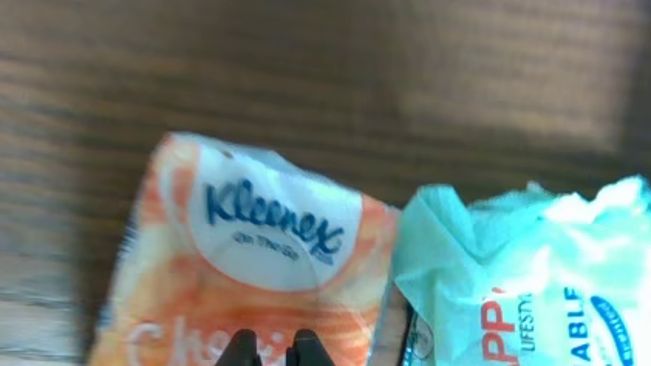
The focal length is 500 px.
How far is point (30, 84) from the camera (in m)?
0.118
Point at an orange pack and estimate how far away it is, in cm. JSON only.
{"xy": [257, 250], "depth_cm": 10.1}
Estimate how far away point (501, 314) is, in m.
0.100
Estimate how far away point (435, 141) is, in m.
0.136
